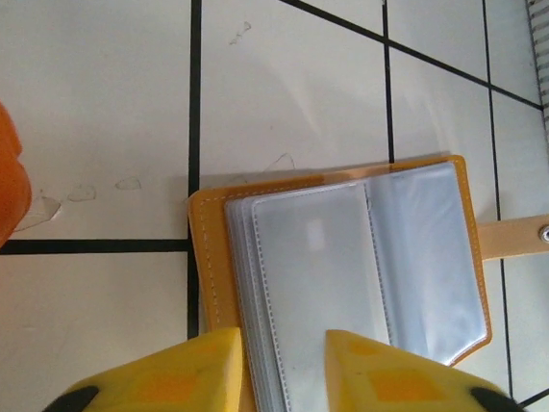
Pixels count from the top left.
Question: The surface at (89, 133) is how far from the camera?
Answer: 0.110 metres

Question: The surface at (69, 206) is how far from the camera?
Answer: 0.106 metres

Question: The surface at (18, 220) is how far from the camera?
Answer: 0.069 metres

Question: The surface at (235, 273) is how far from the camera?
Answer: 0.123 metres

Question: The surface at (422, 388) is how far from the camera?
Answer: 0.069 metres

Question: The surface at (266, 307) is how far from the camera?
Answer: 0.122 metres

